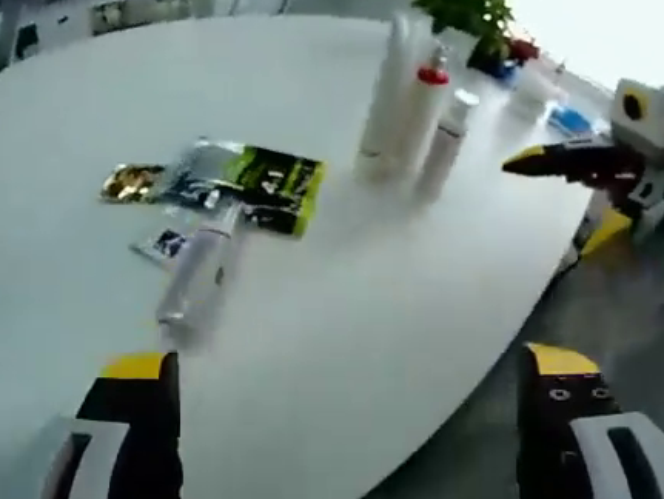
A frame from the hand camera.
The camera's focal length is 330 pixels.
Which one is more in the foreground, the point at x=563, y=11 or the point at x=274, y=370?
the point at x=274, y=370

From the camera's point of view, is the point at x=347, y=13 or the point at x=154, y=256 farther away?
the point at x=347, y=13

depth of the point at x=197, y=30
approx. 71.7 centimeters

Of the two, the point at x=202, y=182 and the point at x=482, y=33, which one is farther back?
the point at x=482, y=33

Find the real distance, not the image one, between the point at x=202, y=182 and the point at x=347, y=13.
approx. 303.0 centimeters

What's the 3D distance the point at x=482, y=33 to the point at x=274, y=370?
approx. 105.5 centimeters

